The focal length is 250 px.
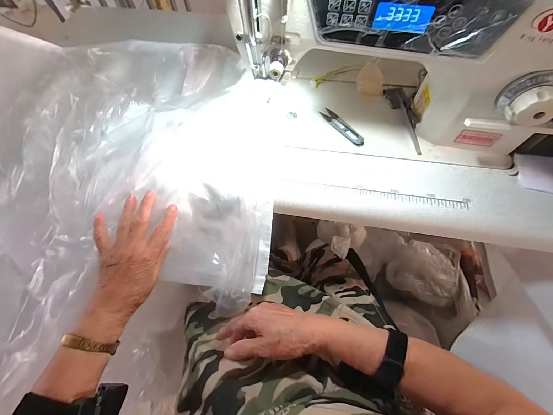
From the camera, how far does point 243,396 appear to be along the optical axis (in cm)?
31.2

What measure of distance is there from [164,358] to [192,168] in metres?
0.76

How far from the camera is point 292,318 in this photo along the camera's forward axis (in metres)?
0.32

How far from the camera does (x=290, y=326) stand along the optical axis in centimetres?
30.7

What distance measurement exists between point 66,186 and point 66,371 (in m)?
0.22

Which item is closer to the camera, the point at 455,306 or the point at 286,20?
the point at 286,20

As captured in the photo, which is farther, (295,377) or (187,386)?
(187,386)

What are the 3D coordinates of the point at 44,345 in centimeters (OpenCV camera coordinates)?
(-25.8, 15.4, 28.0)

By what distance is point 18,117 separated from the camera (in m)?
0.40

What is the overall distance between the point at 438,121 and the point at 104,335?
53.8 cm

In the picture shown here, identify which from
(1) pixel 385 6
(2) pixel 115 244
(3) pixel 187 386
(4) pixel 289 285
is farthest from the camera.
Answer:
(4) pixel 289 285

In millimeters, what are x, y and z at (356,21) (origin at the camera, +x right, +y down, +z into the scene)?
(89, -207, 279)

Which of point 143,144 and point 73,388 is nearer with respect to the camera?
point 73,388

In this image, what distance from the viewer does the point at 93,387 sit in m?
0.28

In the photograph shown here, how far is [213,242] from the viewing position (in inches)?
16.16

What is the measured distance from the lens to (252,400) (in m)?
0.30

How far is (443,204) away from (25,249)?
1.982 feet

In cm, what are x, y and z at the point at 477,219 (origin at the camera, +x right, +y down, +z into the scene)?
(28.0, 1.6, 35.0)

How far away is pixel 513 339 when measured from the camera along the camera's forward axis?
46.4 centimetres

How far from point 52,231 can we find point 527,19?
60.5 cm

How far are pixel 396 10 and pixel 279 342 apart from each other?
392 mm

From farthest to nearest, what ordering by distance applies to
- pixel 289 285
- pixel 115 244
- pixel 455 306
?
pixel 455 306
pixel 289 285
pixel 115 244

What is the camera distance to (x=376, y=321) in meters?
0.45
